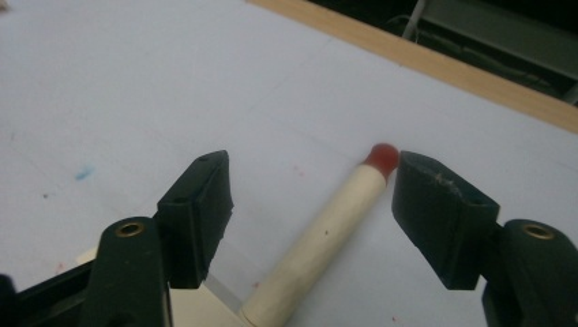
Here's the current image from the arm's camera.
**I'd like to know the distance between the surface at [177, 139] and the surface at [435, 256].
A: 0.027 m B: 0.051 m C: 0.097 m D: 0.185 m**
D: 0.185 m

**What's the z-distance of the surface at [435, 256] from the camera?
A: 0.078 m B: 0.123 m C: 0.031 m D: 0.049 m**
A: 0.078 m

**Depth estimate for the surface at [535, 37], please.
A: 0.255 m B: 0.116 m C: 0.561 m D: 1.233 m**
D: 1.233 m

